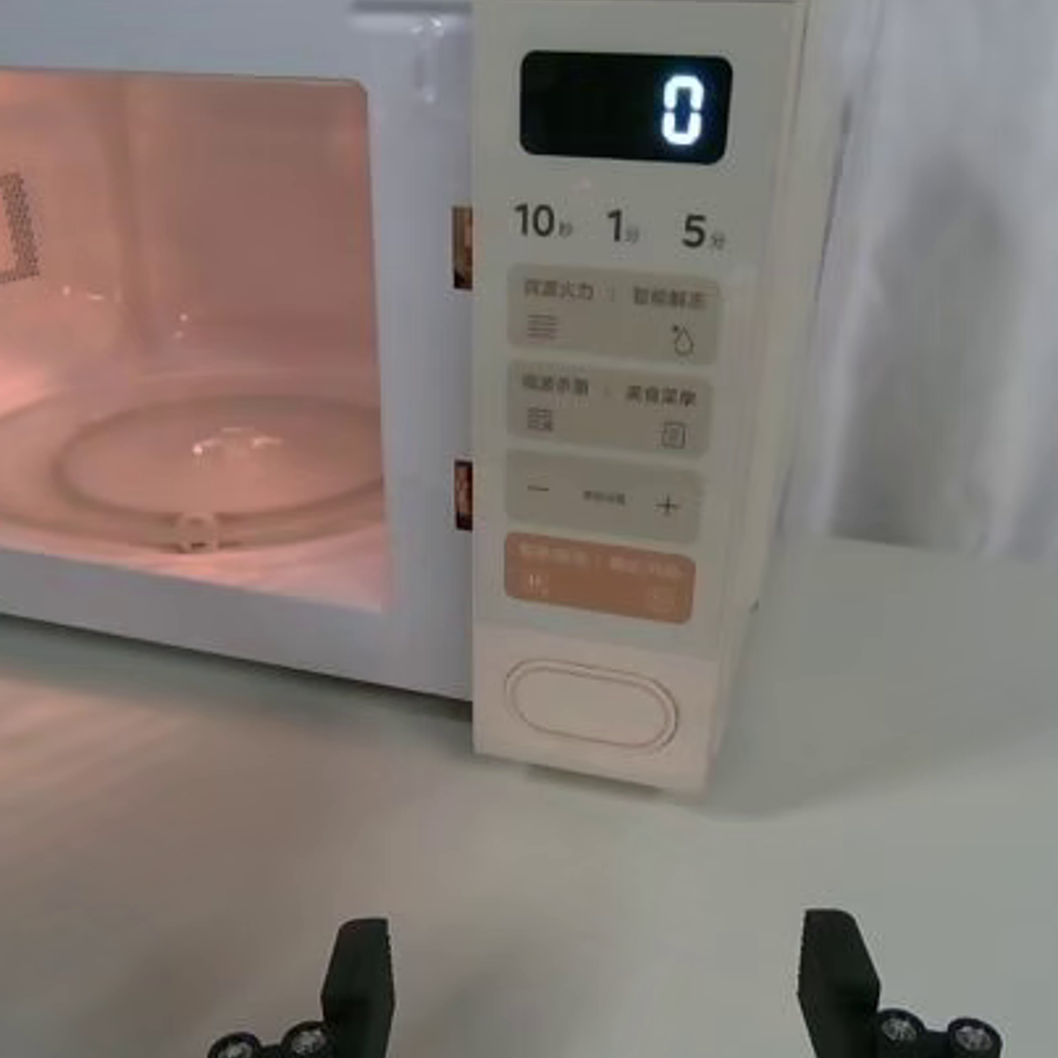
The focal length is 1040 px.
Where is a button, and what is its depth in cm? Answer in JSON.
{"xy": [594, 707], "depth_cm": 34.0}
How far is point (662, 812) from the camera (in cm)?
35.7
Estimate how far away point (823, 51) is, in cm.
29.3
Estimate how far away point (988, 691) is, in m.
0.43
